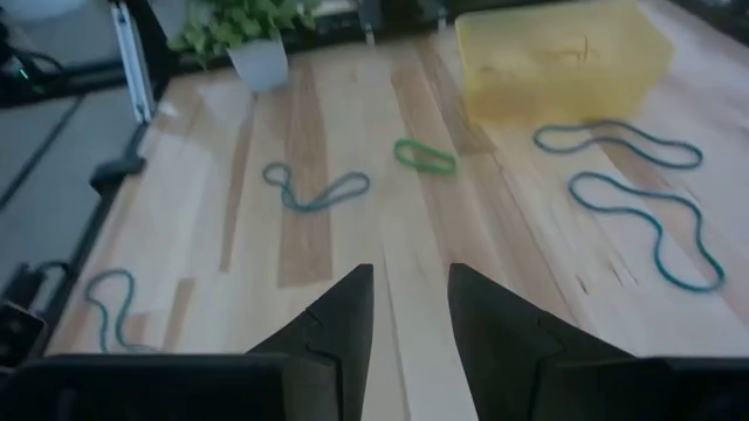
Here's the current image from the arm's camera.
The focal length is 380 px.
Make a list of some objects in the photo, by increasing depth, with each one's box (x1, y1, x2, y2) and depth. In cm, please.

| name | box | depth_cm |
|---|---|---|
| teal rubber band | [84, 269, 158, 353] | 33.6 |
| green rubber band | [393, 138, 458, 175] | 37.3 |
| teal rubber band | [262, 163, 371, 213] | 39.7 |
| potted green plant | [170, 0, 315, 91] | 42.4 |
| yellow plastic bin | [455, 0, 673, 124] | 45.3 |

